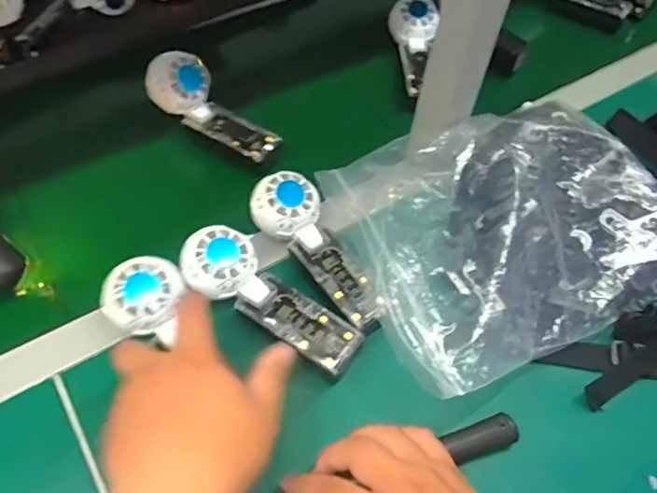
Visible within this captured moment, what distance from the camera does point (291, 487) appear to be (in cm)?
38.0

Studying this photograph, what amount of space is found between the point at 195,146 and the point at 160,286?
222mm

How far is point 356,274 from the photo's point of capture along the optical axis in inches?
19.35

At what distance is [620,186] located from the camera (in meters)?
0.540

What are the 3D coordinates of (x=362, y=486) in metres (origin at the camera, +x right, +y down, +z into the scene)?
(0.023, 0.162, 0.363)

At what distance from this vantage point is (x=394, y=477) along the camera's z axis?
35.7cm

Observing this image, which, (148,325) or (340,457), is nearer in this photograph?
(340,457)

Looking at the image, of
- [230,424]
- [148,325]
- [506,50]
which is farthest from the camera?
[506,50]

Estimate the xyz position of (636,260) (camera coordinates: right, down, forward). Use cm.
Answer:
(29.6, 1.3, 52.4)

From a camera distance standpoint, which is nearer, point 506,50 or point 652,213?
point 652,213

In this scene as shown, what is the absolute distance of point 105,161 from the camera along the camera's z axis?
1.908 feet

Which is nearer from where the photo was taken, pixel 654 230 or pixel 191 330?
pixel 191 330

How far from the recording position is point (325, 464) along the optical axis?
0.387 metres

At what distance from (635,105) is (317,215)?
1.548 ft

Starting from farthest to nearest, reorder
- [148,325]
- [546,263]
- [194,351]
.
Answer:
[546,263] → [148,325] → [194,351]

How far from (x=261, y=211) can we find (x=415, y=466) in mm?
252

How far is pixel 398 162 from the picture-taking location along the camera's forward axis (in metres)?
0.531

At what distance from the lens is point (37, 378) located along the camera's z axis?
437 mm

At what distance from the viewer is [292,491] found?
1.242 feet

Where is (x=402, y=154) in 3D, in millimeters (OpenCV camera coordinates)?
(73, -91, 536)

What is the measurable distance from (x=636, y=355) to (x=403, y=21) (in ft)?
1.560

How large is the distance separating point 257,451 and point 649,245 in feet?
1.367

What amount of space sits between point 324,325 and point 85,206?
0.312 m
